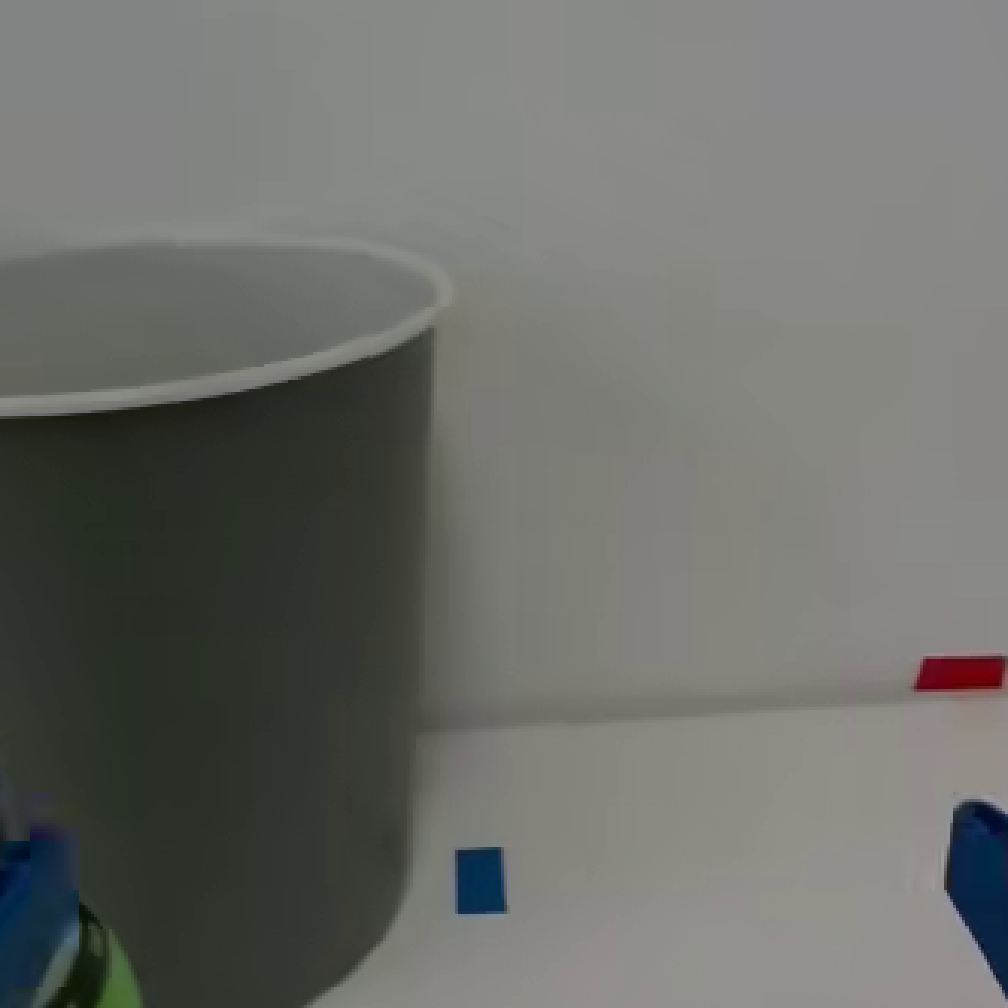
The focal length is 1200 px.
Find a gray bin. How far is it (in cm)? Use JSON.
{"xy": [180, 566], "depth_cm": 31.5}
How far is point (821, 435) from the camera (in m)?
0.51
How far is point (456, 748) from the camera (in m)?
0.55
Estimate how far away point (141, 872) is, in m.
0.36
